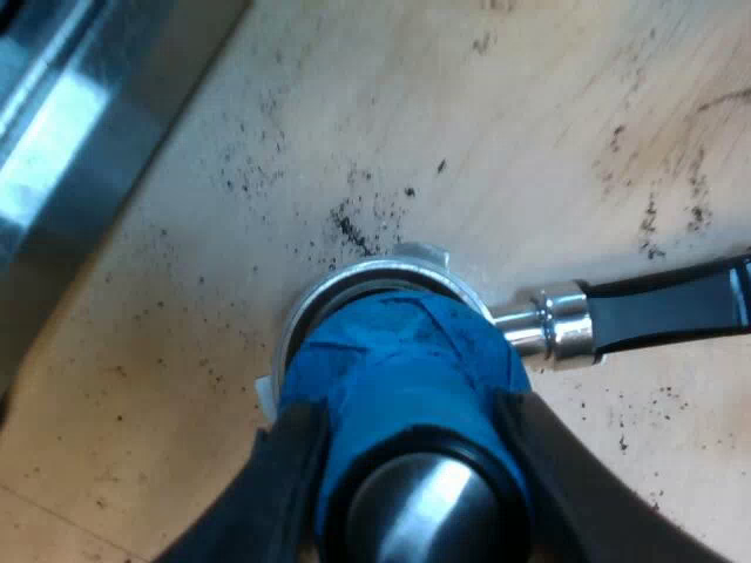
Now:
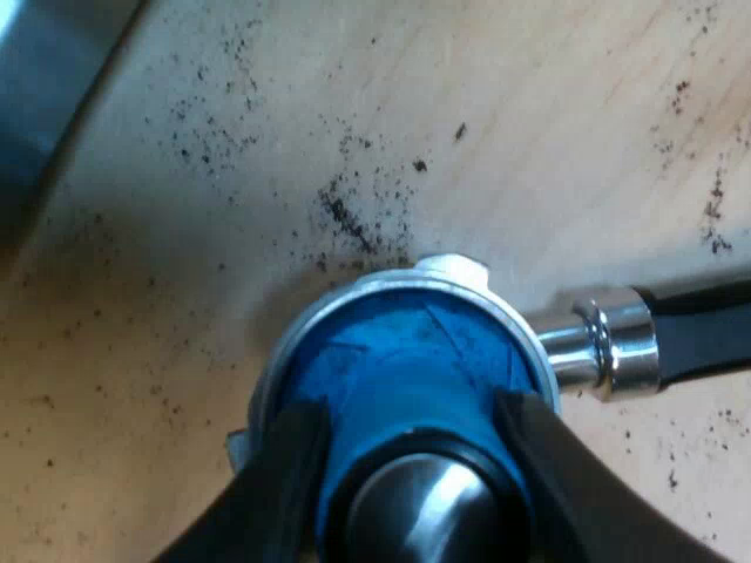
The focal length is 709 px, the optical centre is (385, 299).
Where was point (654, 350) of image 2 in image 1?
[588, 326]
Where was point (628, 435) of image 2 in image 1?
[583, 405]
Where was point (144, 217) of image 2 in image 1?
[198, 231]
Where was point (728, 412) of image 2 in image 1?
[668, 388]
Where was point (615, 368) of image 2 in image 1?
[558, 342]
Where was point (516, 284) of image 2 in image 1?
[488, 284]
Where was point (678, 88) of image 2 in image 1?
[615, 132]
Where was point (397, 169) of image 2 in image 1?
[392, 194]
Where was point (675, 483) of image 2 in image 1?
[625, 446]
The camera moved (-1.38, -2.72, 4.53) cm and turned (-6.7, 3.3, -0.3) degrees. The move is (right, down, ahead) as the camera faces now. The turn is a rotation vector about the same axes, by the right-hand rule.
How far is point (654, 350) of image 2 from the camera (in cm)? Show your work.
In image 1: (588, 326)
Lens distortion: small
Without the rotation = (588, 326) rotated by (6.7, -3.3, 0.3) degrees = (545, 244)
Shift in x = 545 − 654 = -109 px
Pixels from centre = 545 − 385 = 160 px
Depth = (focal length × move right − pixels from centre × move ahead) / shift = (709 × (-1.38) − 160 × 4.53) / (-109) = (-978.42 − 724.8) / (-109) = -1703.22 / (-109) = 15.6 cm
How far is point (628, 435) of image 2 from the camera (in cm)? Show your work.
In image 1: (583, 405)
Lens distortion: small
Without the rotation = (583, 405) rotated by (6.7, -3.3, 0.3) degrees = (537, 321)
Shift in y = 321 − 435 = -114 px
Pixels from centre = 321 − 299 = 22 px
Depth = (focal length × move down − pixels from centre × move ahead) / shift = (709 × (-2.72) − 22 × 4.53) / (-114) = (-1928.48 − 99.66) / (-114) = -2028.14 / (-114) = 17.8 cm
